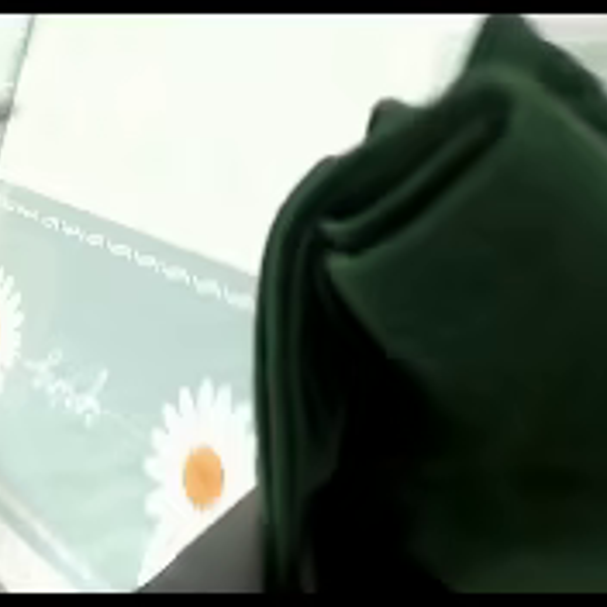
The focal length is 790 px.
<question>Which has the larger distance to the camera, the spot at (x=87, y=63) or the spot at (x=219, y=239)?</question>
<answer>The spot at (x=87, y=63)</answer>
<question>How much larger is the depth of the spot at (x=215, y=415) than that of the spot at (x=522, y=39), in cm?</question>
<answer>About 11.2 centimeters</answer>
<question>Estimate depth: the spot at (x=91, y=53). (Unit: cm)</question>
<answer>About 66.2 centimeters</answer>
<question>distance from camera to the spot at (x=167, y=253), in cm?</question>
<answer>About 56.3 centimeters</answer>
